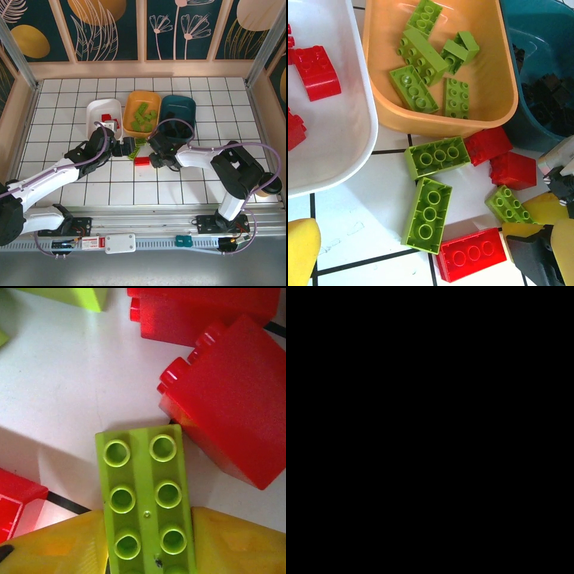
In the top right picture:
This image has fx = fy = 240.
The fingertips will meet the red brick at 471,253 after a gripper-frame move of 36 millimetres right, 117 millimetres down and 82 millimetres forward.
